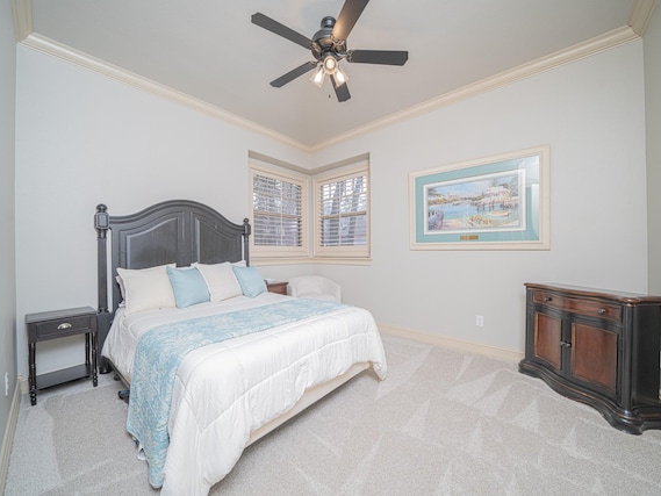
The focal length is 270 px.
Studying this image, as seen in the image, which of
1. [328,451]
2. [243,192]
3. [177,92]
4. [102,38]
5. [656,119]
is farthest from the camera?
[243,192]

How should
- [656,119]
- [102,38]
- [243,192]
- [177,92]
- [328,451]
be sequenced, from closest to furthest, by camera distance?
[328,451] < [656,119] < [102,38] < [177,92] < [243,192]

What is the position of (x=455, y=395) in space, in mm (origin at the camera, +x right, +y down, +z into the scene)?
(1020, 1194, 2142)

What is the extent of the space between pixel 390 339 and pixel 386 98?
3.03 m

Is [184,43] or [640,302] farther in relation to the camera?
[184,43]

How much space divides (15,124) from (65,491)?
105 inches

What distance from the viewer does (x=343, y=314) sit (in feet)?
7.34

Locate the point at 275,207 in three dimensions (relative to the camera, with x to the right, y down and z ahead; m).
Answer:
(-0.91, -0.69, 4.53)

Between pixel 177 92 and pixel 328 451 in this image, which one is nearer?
pixel 328 451

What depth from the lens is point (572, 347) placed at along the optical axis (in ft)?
6.87

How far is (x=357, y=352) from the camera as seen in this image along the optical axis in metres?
2.18

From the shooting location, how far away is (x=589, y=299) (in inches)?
78.2

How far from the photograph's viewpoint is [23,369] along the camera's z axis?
2.26 metres

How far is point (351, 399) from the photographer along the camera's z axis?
6.99ft

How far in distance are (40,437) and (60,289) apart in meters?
1.24

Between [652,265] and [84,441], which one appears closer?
[84,441]

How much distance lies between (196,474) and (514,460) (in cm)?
166

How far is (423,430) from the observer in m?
1.74

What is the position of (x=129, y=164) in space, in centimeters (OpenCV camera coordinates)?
(-209, -87, 284)

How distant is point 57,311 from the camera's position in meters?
2.36

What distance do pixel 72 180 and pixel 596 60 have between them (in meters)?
4.84

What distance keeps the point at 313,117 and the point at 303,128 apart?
0.37 metres

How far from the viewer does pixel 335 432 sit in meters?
1.74
